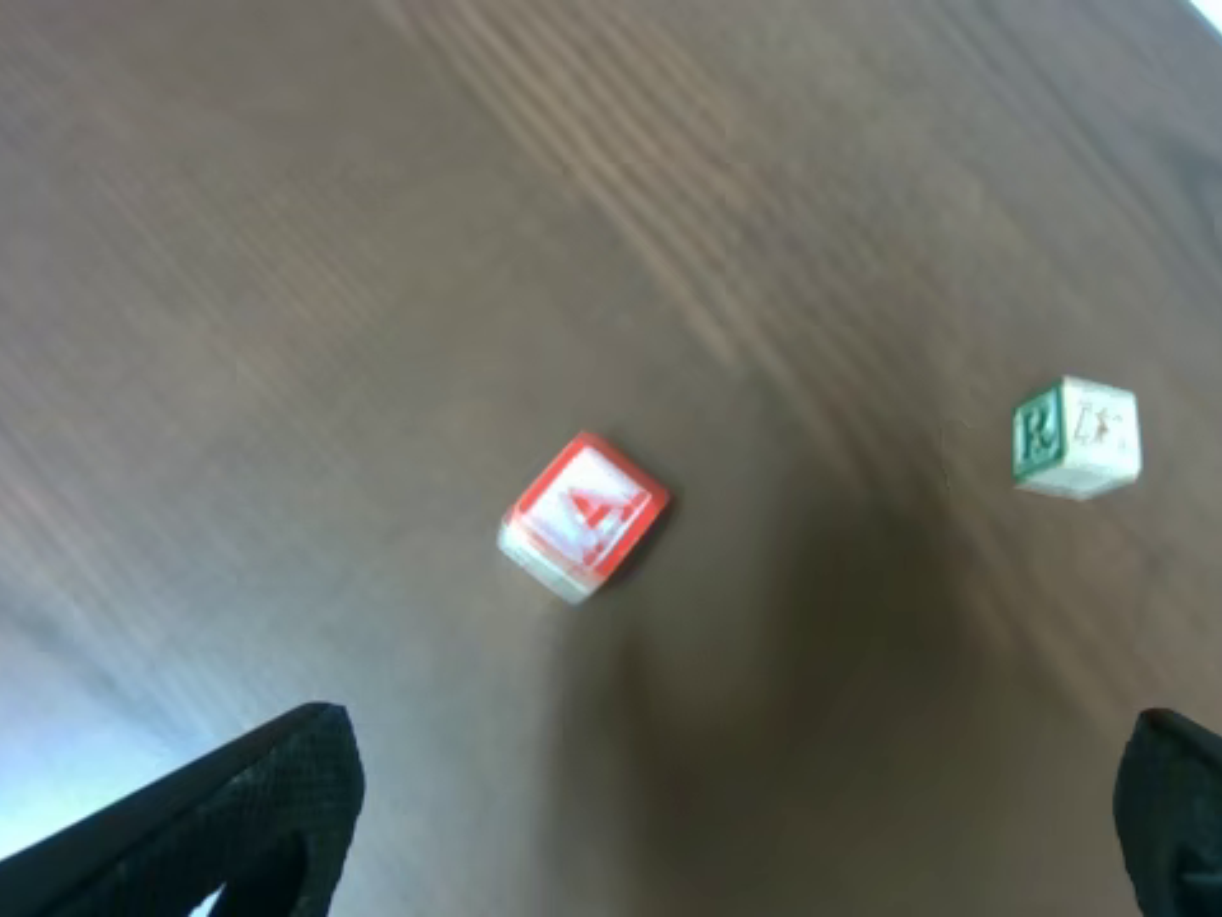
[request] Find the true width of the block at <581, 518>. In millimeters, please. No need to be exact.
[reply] about 30 millimetres
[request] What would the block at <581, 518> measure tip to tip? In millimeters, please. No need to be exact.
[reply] about 42 millimetres
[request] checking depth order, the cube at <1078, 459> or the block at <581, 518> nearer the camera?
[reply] the block
